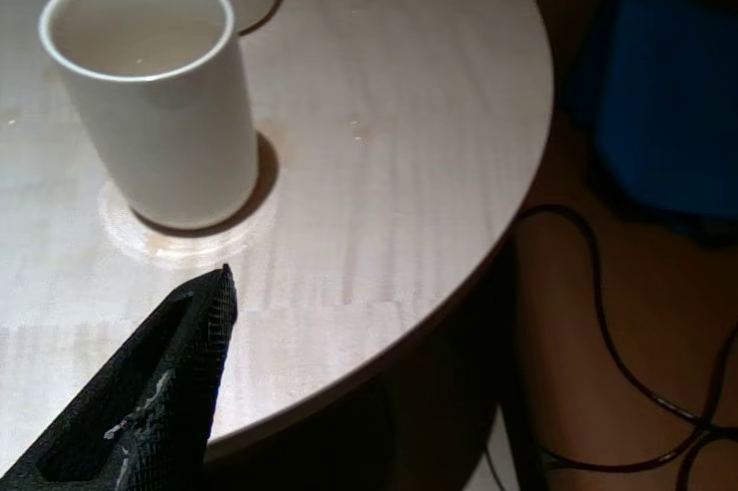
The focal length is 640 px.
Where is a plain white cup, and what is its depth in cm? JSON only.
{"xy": [140, 40], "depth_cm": 28.6}
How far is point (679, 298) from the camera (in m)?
0.719
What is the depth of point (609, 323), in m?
0.697
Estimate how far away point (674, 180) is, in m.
0.716
